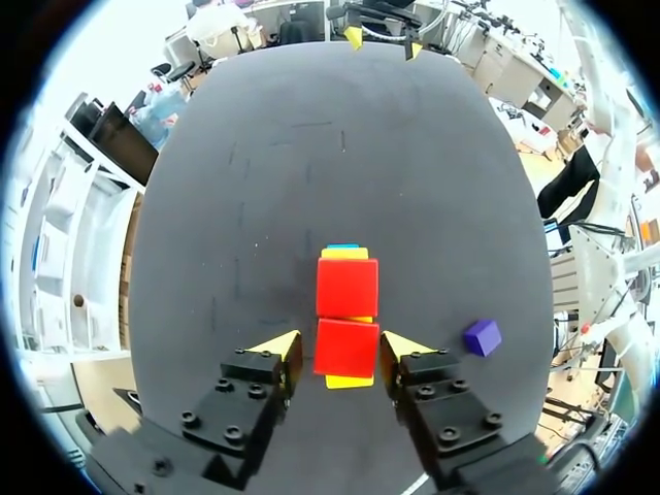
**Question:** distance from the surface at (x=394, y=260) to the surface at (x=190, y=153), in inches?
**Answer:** 14.1 in

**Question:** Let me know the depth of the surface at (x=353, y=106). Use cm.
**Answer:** 29.0 cm

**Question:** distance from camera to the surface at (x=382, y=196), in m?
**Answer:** 0.251 m

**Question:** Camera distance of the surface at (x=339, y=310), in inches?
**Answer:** 4.2 in

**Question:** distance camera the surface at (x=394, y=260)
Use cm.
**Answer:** 23.3 cm

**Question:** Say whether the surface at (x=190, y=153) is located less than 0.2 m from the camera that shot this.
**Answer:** No

